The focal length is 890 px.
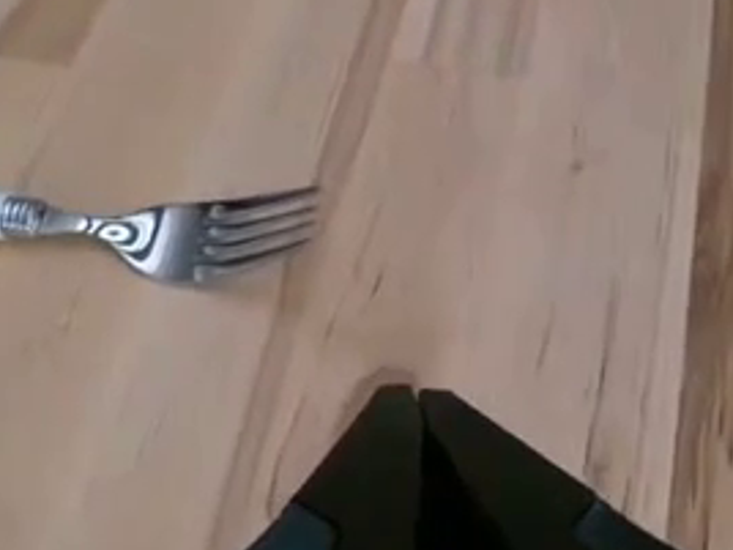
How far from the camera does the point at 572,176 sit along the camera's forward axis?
0.759 ft

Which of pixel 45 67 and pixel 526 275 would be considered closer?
pixel 526 275

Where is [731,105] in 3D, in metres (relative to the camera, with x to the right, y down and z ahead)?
(0.098, -0.045, 0.239)

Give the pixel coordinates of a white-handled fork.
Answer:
(1, 209)

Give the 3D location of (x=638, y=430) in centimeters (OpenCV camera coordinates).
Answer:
(6.0, 3.4, 19.8)

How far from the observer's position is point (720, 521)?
187mm

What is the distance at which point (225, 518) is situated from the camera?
0.637ft

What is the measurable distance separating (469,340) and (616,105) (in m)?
0.082

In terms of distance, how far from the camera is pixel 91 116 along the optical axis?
0.833 ft

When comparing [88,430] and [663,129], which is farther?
[663,129]

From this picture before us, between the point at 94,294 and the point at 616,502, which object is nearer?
the point at 616,502

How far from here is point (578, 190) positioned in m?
0.229

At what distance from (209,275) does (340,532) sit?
162 millimetres

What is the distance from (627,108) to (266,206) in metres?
0.101

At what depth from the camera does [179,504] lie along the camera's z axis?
19.6 cm

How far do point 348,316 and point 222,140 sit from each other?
0.066m

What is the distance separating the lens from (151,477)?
0.200 metres

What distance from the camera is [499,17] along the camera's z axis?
26.1 centimetres
